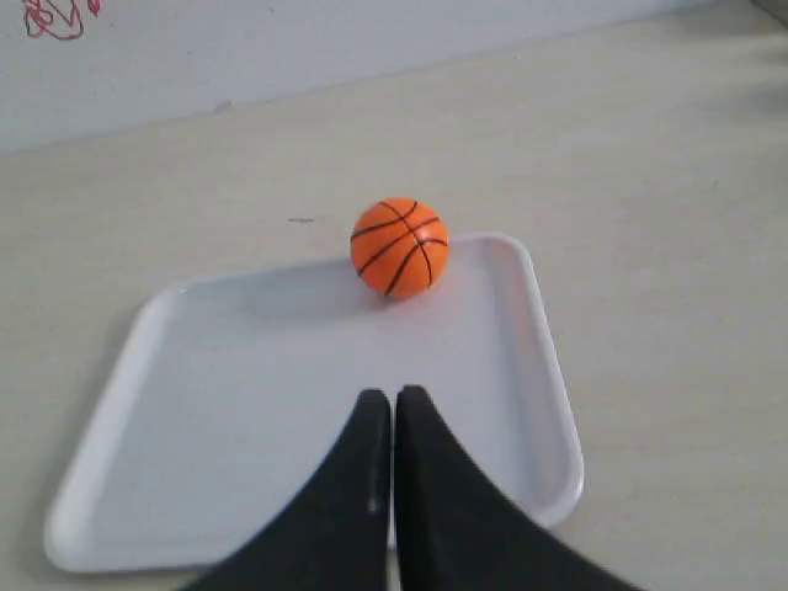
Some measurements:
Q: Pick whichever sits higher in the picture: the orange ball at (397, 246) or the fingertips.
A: The orange ball at (397, 246)
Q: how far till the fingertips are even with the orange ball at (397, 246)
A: 23.7 centimeters
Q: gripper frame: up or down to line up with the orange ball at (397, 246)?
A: Down
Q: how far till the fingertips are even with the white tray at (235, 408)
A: 19.8 centimeters
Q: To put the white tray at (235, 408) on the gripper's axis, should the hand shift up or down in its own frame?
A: Down
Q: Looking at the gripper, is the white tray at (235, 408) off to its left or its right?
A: Left
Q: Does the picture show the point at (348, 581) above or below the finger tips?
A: Below
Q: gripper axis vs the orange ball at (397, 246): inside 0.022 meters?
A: No
